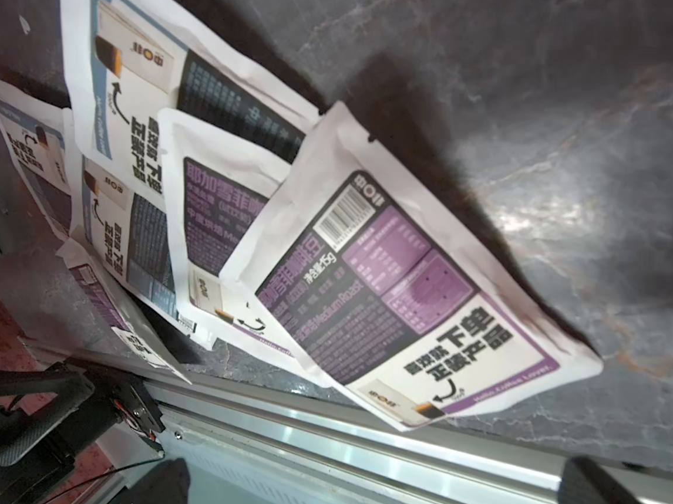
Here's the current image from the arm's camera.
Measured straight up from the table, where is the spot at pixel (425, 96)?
0.000 metres
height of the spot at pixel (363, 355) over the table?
0.021 metres
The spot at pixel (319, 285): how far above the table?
0.023 metres
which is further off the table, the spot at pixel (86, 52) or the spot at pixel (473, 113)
the spot at pixel (86, 52)
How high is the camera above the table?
0.118 metres
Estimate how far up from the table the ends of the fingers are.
0.073 metres
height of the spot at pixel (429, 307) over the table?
0.016 metres
